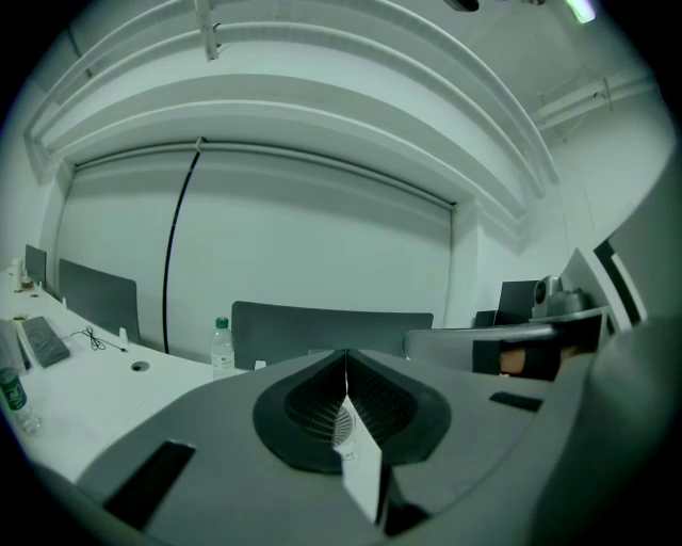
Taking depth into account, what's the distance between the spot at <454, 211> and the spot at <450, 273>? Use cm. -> 49.2
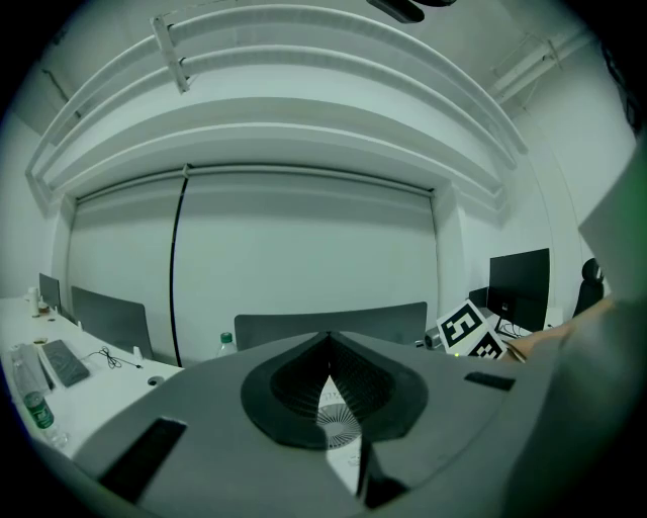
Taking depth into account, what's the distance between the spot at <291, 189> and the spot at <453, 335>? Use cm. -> 91.6
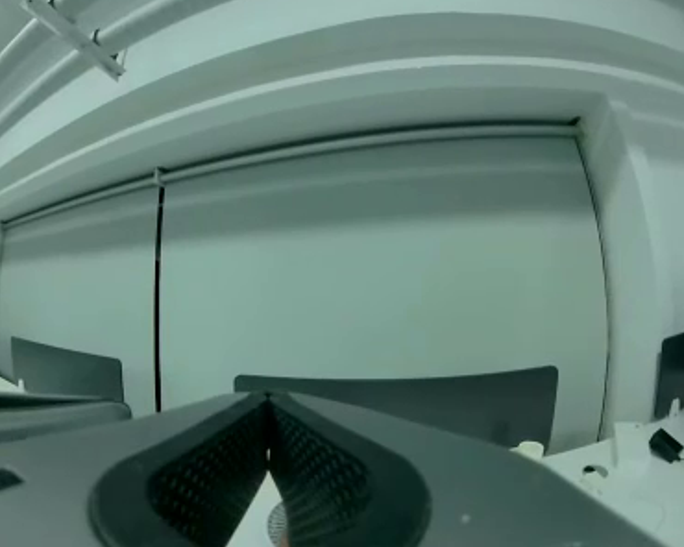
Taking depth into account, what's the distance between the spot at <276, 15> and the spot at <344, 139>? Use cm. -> 51.5
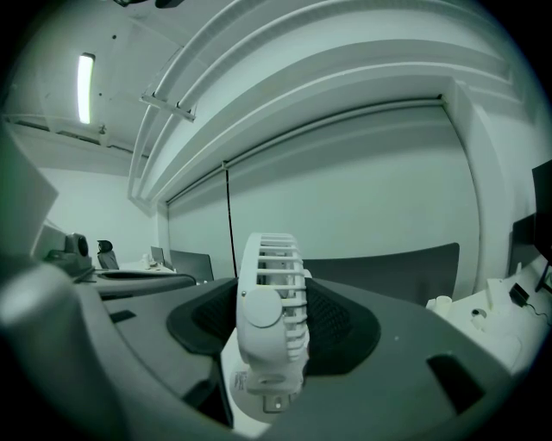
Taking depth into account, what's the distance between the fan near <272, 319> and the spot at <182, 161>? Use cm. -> 173.9
